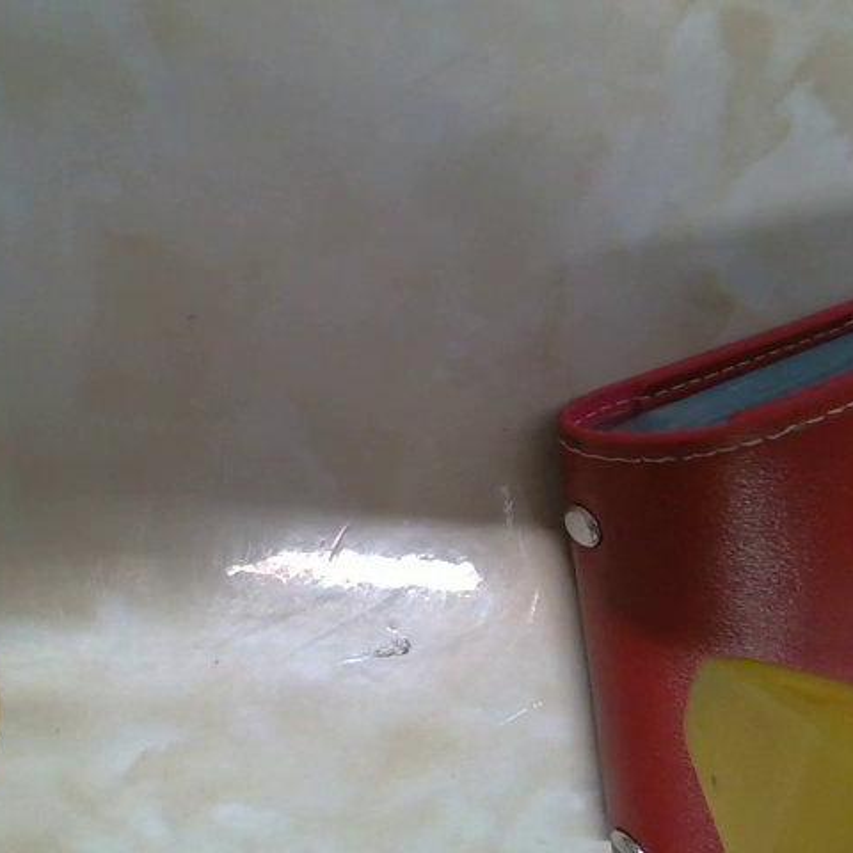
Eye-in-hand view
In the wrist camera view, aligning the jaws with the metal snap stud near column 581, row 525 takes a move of 3.5 cm right and 1.5 cm up.
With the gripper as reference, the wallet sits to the right.
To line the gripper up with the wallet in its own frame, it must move 2.7 cm up.
